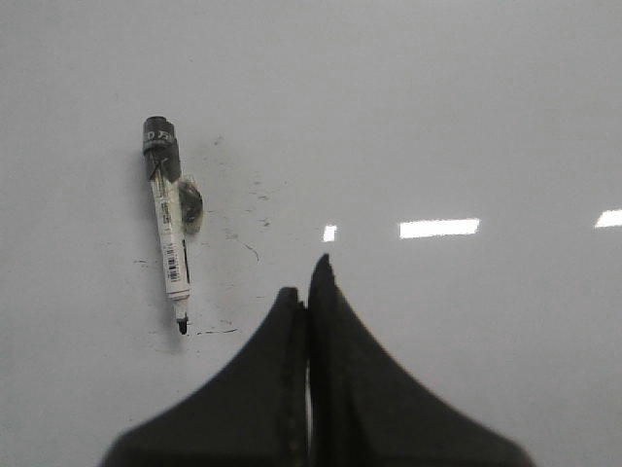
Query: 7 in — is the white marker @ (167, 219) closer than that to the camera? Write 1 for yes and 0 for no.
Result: 0
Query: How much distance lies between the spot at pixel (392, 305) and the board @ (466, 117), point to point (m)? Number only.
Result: 0.144
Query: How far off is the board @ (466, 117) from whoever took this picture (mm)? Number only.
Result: 342
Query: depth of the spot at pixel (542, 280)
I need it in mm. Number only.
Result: 329
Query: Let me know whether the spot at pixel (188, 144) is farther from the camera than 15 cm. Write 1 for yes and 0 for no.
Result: 1
